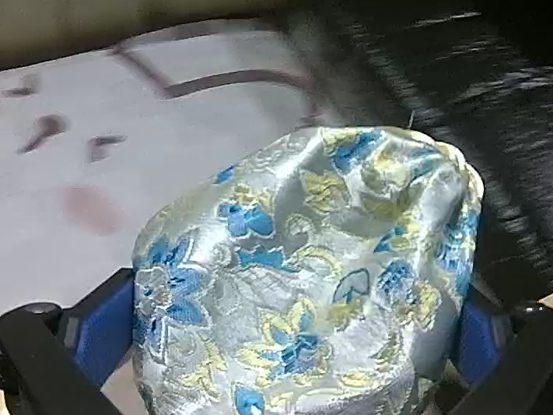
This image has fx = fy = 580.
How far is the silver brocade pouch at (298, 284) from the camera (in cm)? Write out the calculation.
True size ≈ 7.6 cm
Edges: (134, 284), (470, 284)
Size in the image = 470 - 134 = 336 px
Distance from the camera = focal length * true size / size in the image = 580 * 7.6 / 336 = 13.1 cm
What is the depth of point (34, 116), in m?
0.407
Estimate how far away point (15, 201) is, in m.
0.361
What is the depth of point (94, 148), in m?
0.403
